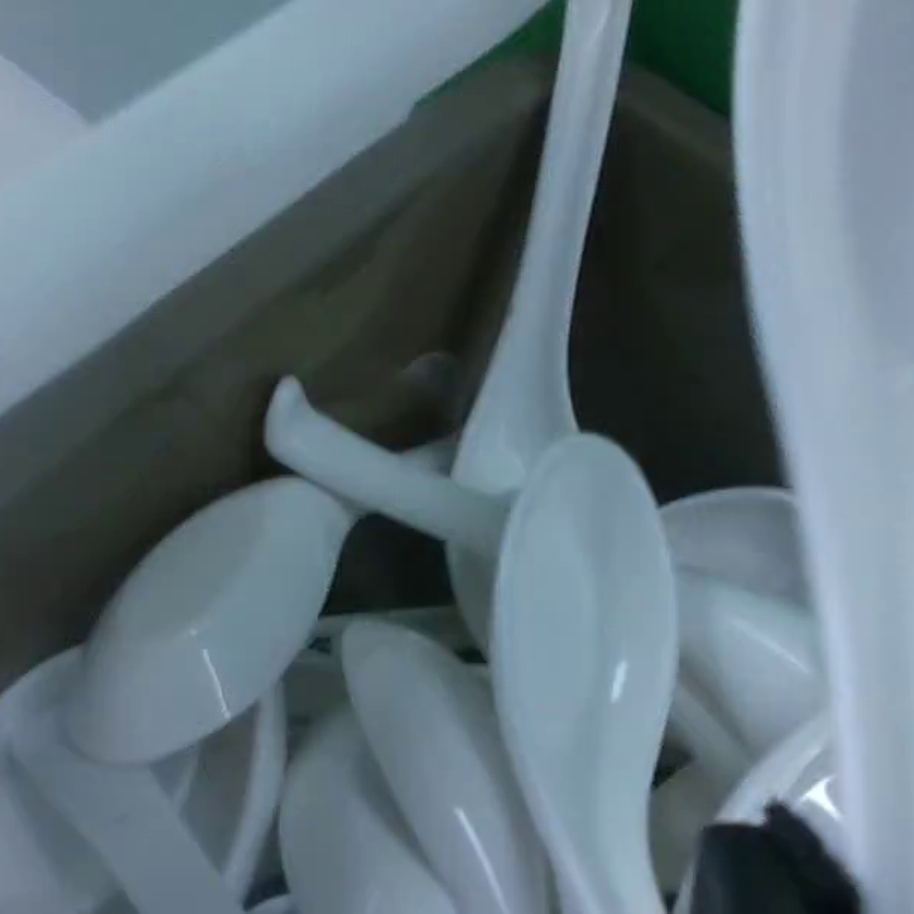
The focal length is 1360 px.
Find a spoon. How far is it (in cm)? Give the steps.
Location: (422, 700)
Endpoints: (428, 860), (528, 818)
Size in the image = sqrt((528 - 428)^2 + (860 - 818)^2) = 108 px
Actual size ≈ 1.9 cm
Distance from the camera = focal length * actual size / size in the image = 1360 * 1.9 / 108 = 23.9 cm
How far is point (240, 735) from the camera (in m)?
0.26
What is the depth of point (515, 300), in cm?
31.4
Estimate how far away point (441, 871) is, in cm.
23.7
